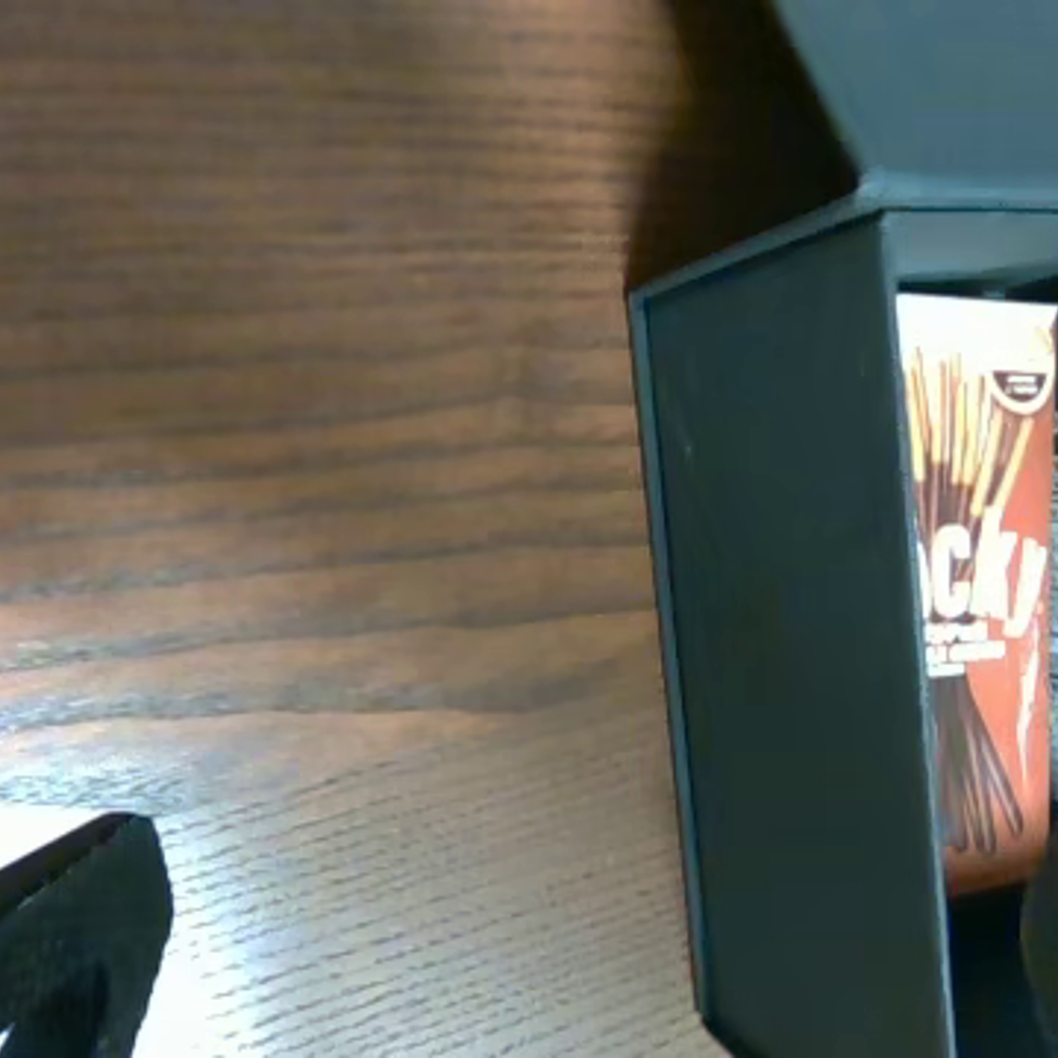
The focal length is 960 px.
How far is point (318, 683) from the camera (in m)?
0.194
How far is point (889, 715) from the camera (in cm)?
17.0
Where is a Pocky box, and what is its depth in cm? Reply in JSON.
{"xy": [977, 342], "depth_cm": 22.4}
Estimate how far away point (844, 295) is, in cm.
16.4
